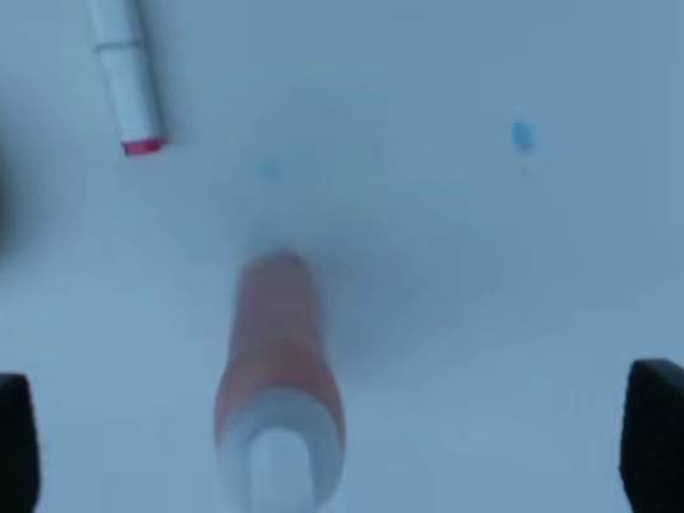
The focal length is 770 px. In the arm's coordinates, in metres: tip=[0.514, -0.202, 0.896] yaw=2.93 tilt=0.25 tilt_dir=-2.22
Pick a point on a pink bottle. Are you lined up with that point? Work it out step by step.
Pink bottle: at (277, 378)
Going straight down, the gripper lands at: (268, 221)
Error right in the picture ~ -0.004 m
Error up in the picture ~ -0.022 m
Picture right, in the arm's axes = (cos(yaw), sin(yaw)) = (cos(2.93), sin(2.93)) = (-0.978, 0.210)
Picture up, in the arm's axes = (-sin(yaw), cos(yaw)) = (-0.210, -0.978)
Move = error right * picture right + error up * picture up = -0.004 * (-0.978, 0.210) + (-0.022) * (-0.210, -0.978) = (0.009, 0.021) m
New position = tip + move = (0.514, -0.202) + (0.009, 0.021) = (0.523, -0.181) m
Length of the move = sqrt(0.009**2 + 0.021**2) = 0.023 m
Lined up (within 0.02 m)? 0.023 >= 0.02, so no
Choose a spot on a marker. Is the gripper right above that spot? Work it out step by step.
Marker: at (116, 26)
Going straight down, the gripper lands at: (268, 221)
Error right in the picture ~ -0.048 m
Error up in the picture ~ 0.068 m
Picture right, in the arm's axes = (cos(yaw), sin(yaw)) = (cos(2.93), sin(2.93)) = (-0.978, 0.210)
Picture up, in the arm's axes = (-sin(yaw), cos(yaw)) = (-0.210, -0.978)
Move = error right * picture right + error up * picture up = -0.048 * (-0.978, 0.210) + 0.068 * (-0.210, -0.978) = (0.033, -0.077) m
New position = tip + move = (0.514, -0.202) + (0.033, -0.077) = (0.547, -0.279) m
Length of the move = sqrt(0.033**2 + (-0.077)**2) = 0.084 m
Lined up (within 0.02 m)? 0.084 >= 0.02, so no
